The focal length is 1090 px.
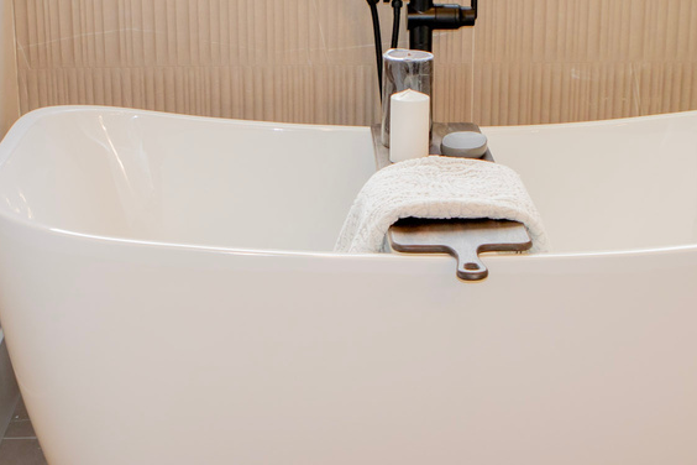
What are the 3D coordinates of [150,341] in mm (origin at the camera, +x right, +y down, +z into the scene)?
(-310, 170, 1736)

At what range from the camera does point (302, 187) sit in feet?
8.15

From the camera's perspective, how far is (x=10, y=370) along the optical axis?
251cm

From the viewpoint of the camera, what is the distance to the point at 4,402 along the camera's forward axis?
8.00 feet

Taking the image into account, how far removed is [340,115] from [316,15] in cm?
25

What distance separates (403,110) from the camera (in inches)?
85.8

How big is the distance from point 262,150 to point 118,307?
0.82 meters

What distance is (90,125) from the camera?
235 centimetres

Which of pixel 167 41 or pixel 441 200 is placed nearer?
pixel 441 200

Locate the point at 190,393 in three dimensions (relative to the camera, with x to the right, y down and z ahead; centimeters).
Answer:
(-25, 26, 178)

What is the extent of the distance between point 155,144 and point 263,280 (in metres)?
0.85

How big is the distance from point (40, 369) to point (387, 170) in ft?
2.33

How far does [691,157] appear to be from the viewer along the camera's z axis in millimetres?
2462

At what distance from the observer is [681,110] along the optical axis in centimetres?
266

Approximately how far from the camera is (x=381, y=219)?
1.82 metres

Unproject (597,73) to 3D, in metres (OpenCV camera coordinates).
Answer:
(0.60, -0.38, 2.61)

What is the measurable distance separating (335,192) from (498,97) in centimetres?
48

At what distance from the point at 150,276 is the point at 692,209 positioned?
1.35 meters

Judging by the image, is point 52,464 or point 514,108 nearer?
point 52,464

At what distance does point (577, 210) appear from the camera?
249 cm
